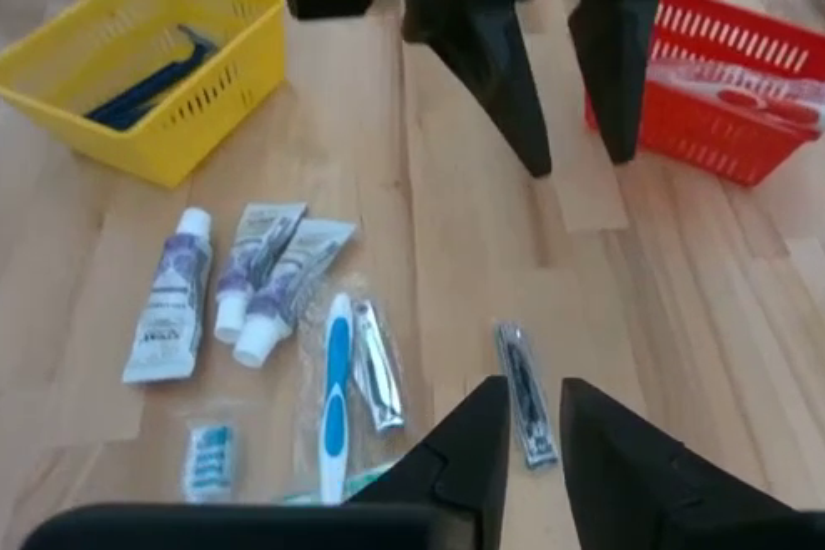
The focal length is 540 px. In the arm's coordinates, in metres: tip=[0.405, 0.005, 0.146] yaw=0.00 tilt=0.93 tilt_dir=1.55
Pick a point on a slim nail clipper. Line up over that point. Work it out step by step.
Slim nail clipper: pixel (515, 351)
Spot straight below the gripper: (505, 535)
Gap right in the picture ≈ 0.005 m
Gap up in the picture ≈ 0.091 m
Picture right, in the arm's axes = (cos(yaw), sin(yaw)) = (cos(0.00), sin(0.00)) = (1.000, 0.000)
Picture up, in the arm's axes = (-sin(yaw), cos(yaw)) = (0.000, 1.000)
Move = gap right · picture right + gap up · picture up = 0.005 · (1.000, 0.000) + 0.091 · (0.000, 1.000) = (0.005, 0.091) m
Goal = tip + move = (0.405, 0.005) + (0.005, 0.091) = (0.410, 0.096) m
Distance to move = √(0.005² + 0.091²) = 0.091 m
Lined up before moving (within 0.02 m)? 0.091 ≥ 0.02, so no
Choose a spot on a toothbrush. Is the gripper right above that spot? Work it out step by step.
Toothbrush: pixel (339, 318)
Spot straight below the gripper: (505, 535)
Gap right in the picture ≈ -0.087 m
Gap up in the picture ≈ 0.103 m
Picture right, in the arm's axes = (cos(yaw), sin(yaw)) = (cos(0.00), sin(0.00)) = (1.000, 0.000)
Picture up, in the arm's axes = (-sin(yaw), cos(yaw)) = (0.000, 1.000)
Move = gap right · picture right + gap up · picture up = -0.087 · (1.000, 0.000) + 0.103 · (0.000, 1.000) = (-0.087, 0.103) m
Goal = tip + move = (0.405, 0.005) + (-0.087, 0.103) = (0.318, 0.108) m
Distance to move = √((-0.087)² + 0.103²) = 0.135 m
Lined up (within 0.02 m)? 0.135 ≥ 0.02, so no
